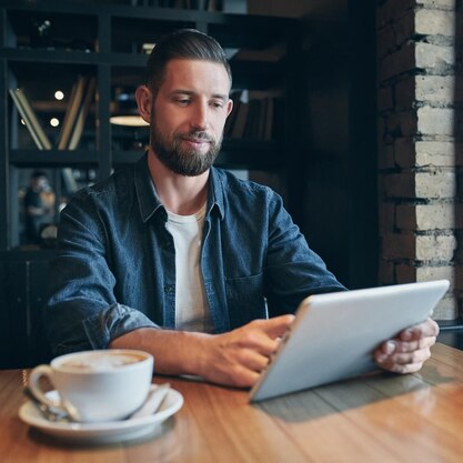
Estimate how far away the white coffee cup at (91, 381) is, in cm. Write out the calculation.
Edge pixels: (27, 386), (152, 379)
Real span across the line of sight ≈ 15.2 cm
Apparent span = √((152 − 27)² + (386 − 379)²) = 125 px
Focal length ≈ 690 px
Depth = focal length × real span ÷ apparent span = 690 × 15.2 ÷ 125 = 83.9 cm
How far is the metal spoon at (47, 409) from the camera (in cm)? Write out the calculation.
Edge pixels: (23, 387), (69, 420)
Real span across the line of sight ≈ 7.2 cm
Apparent span = √((69 − 23)² + (420 − 387)²) = 57 px
Depth = focal length × real span ÷ apparent span = 690 × 7.2 ÷ 57 = 87.2 cm
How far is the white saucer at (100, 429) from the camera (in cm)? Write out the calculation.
Edge pixels: (18, 417), (183, 402)
Real span across the line of sight ≈ 20.1 cm
Apparent span = √((183 − 18)² + (417 − 402)²) = 166 px
Depth = focal length × real span ÷ apparent span = 690 × 20.1 ÷ 166 = 83.5 cm
